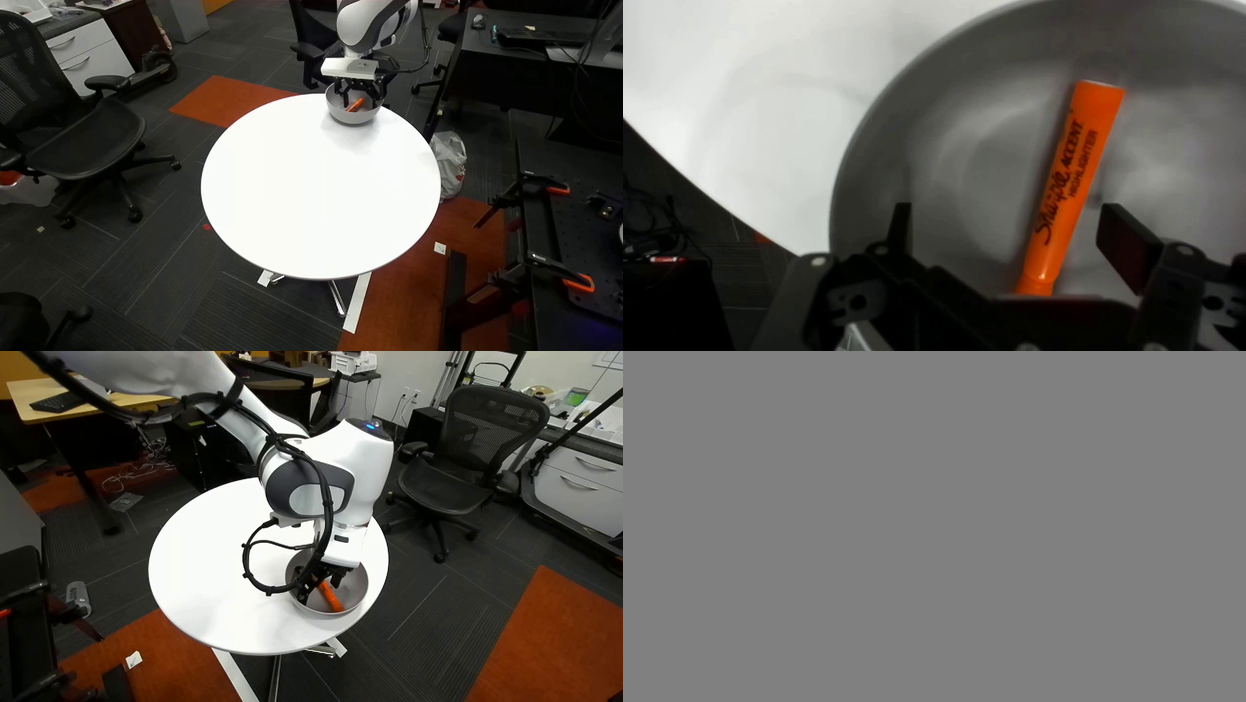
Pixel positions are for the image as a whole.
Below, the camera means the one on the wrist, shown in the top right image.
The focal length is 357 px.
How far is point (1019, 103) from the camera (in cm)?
15.8
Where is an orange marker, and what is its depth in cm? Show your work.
Position in the image: (1068, 186)
Opposite edges: (1046, 184), (1087, 196)
Size in the image = √((1087 - 1046)² + (196 - 184)²) = 43 px
Actual size ≈ 1.8 cm
Depth = focal length · actual size / size in the image = 357 · 1.8 / 43 = 14.9 cm
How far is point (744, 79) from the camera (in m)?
0.179
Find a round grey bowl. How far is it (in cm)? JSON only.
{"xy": [939, 146], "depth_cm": 15.8}
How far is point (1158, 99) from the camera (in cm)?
14.7
